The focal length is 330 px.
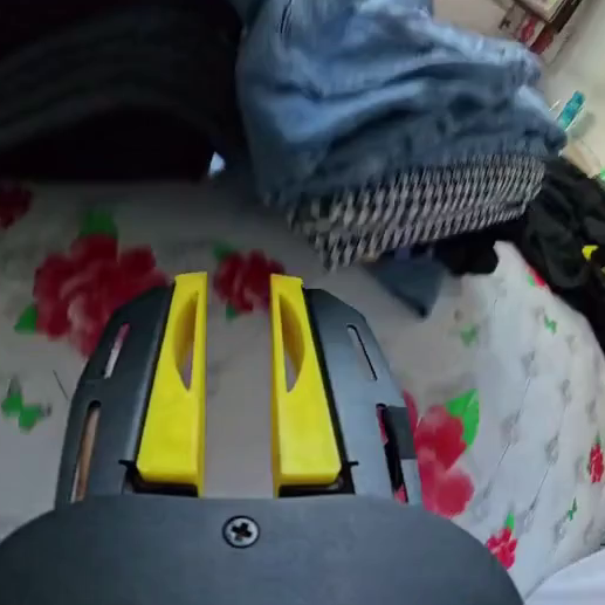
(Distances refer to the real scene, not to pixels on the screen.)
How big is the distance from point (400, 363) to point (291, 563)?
0.965 feet

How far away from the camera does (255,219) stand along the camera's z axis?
1.107 feet

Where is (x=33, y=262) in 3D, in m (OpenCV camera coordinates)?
(-0.244, -0.033, 0.233)

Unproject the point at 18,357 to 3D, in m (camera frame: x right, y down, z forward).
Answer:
(-0.227, 0.050, 0.200)

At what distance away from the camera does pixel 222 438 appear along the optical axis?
239 mm

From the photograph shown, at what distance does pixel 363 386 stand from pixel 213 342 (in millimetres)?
206

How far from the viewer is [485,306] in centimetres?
40.4

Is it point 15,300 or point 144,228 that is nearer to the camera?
point 15,300

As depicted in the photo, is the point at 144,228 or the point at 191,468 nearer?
the point at 191,468

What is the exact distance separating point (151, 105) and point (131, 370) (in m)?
0.228

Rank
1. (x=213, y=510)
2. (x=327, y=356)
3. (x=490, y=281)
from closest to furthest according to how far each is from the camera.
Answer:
1. (x=213, y=510)
2. (x=327, y=356)
3. (x=490, y=281)

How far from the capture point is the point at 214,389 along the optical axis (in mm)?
253

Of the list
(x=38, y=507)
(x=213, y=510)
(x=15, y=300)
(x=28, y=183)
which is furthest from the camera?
(x=28, y=183)

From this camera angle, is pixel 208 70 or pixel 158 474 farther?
pixel 208 70

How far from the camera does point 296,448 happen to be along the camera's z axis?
0.227 ft

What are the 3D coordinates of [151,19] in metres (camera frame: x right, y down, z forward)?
(-0.103, -0.209, 0.167)

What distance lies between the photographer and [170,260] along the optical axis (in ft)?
0.934

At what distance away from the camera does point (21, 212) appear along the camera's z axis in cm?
24.5

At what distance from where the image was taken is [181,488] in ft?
0.199

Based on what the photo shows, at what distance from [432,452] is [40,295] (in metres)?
0.387

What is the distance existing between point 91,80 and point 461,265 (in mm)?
419

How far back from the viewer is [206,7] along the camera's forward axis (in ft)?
0.582

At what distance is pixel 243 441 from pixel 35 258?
24.9cm
